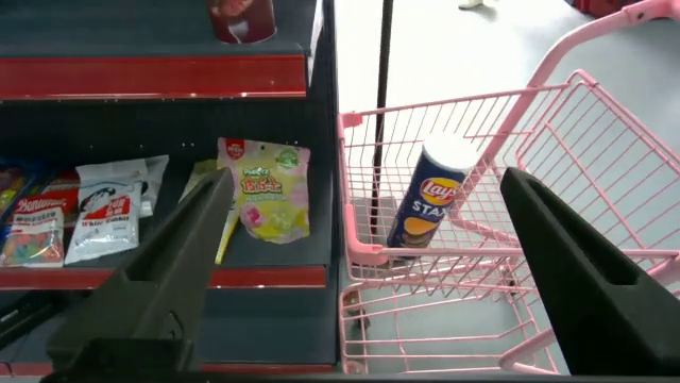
Where along the depth axis is the green pouch @ x=266, y=186, counting from the camera (centimetres)?
61.7 cm
How far is the point at x=67, y=296 from where the picture was taken (centimetres)?
104.3 cm
How far does the camera sit from the white lid @ x=451, y=151 (centimetres)?
42.2 cm
